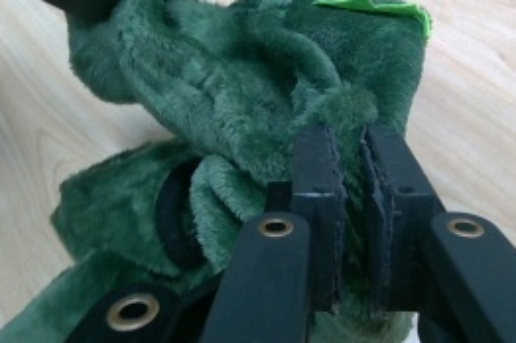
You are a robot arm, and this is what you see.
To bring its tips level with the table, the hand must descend 0.094 m.
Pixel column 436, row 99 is 0.000 m above the table.
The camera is 0.188 m above the table.
